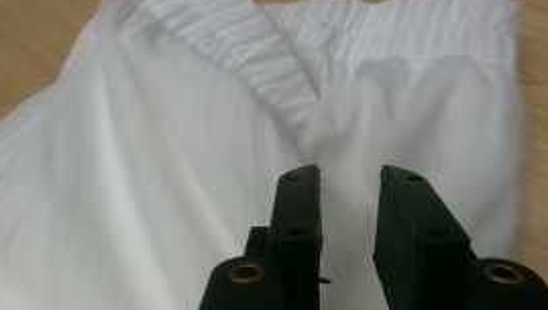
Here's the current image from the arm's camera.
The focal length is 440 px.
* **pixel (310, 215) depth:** 83 millimeters
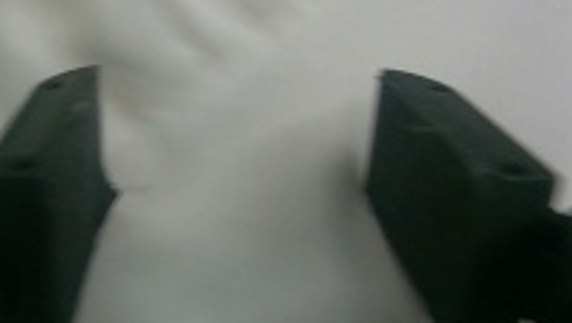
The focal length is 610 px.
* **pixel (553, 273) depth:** 76 millimeters
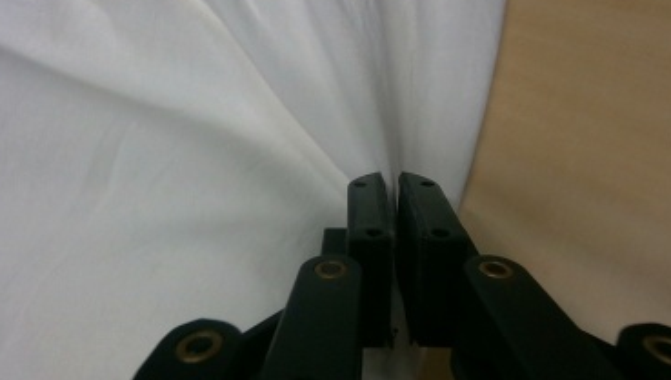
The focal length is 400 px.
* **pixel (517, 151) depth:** 138 millimeters
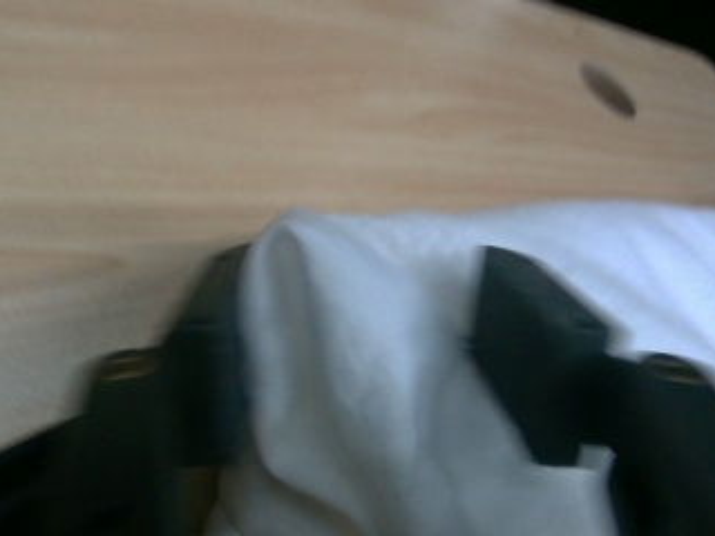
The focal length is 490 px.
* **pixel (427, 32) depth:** 254 millimeters
